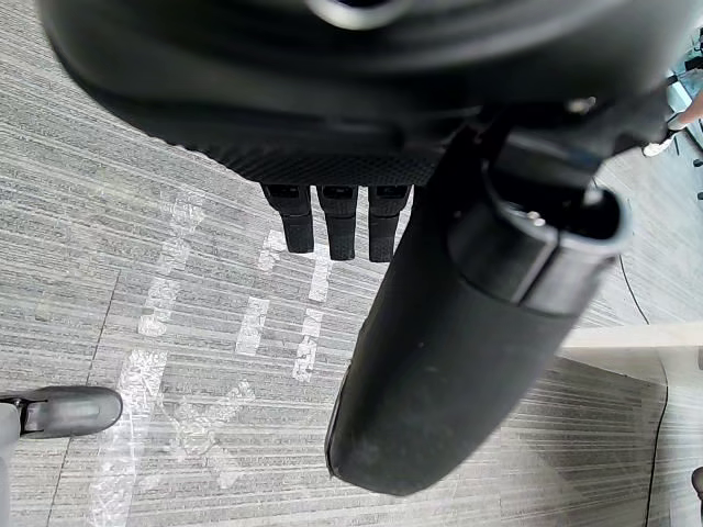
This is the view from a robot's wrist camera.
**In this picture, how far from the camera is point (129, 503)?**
49.8cm

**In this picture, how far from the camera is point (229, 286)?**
60.1cm

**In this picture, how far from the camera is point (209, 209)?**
58.3cm

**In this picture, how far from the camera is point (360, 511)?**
68.8cm

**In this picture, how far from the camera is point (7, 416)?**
39.9cm

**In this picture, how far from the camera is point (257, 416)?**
61.0cm

